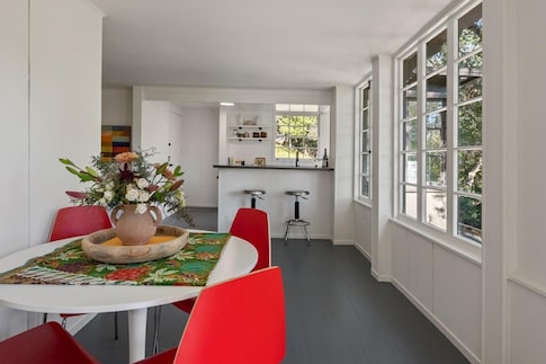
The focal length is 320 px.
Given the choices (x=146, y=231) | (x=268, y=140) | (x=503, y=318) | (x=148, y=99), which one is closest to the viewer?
(x=146, y=231)

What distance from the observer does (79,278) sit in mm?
1135

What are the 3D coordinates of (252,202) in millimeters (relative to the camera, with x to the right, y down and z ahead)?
(-327, 308, 4894)

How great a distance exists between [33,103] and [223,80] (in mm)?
3019

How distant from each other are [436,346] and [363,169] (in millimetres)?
2766

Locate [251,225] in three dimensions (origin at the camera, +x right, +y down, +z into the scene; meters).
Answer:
(-0.15, 0.29, 2.08)

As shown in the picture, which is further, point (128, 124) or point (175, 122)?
point (175, 122)

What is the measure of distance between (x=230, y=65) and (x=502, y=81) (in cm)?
288

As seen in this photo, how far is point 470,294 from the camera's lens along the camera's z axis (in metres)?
2.07

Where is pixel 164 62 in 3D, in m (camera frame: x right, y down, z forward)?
(-1.32, -1.45, 3.75)

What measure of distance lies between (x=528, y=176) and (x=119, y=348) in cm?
250

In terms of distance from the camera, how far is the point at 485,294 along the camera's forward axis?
186 cm

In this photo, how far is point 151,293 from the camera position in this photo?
1.04 m

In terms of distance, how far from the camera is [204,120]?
7526mm

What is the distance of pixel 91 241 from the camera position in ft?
4.97

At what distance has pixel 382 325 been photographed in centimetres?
244

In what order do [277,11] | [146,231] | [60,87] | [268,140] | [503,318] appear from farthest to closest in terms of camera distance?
[268,140], [277,11], [60,87], [503,318], [146,231]

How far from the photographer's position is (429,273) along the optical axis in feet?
8.48

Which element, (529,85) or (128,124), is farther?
(128,124)

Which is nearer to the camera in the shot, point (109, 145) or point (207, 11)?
point (207, 11)

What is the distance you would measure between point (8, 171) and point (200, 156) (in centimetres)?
596

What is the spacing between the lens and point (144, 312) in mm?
1291

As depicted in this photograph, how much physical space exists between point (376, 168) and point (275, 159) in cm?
334
